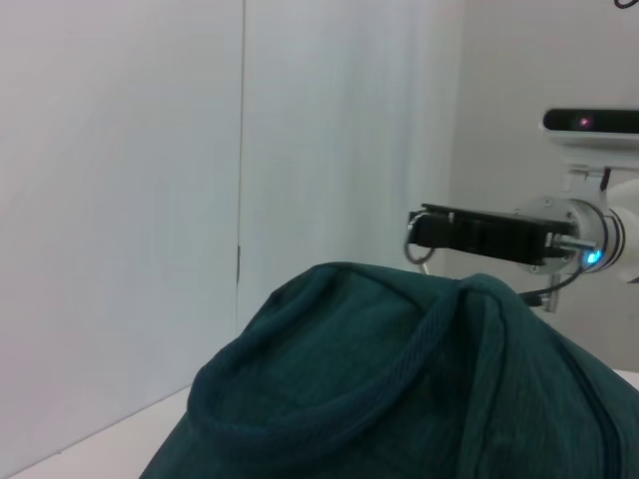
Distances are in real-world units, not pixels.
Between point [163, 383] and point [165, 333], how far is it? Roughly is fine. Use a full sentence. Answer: The distance of point [165, 333] from point [163, 383] is about 5 cm.
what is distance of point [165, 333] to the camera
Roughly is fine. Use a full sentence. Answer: The camera is separated from point [165, 333] by 61 cm.
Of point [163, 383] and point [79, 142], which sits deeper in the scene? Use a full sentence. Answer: Between point [79, 142] and point [163, 383], the one that lies farther from the camera is point [163, 383].
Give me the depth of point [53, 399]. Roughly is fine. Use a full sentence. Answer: Relative to the camera, point [53, 399] sits at a depth of 49 cm.
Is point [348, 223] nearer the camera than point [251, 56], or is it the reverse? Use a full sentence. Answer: Of point [348, 223] and point [251, 56], the shallower in depth is point [251, 56].
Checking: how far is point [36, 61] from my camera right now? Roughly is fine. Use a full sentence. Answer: The estimated depth of point [36, 61] from the camera is 45 cm.
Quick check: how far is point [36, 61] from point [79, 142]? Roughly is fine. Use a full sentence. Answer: Going straight from point [36, 61] to point [79, 142] covers 7 cm.
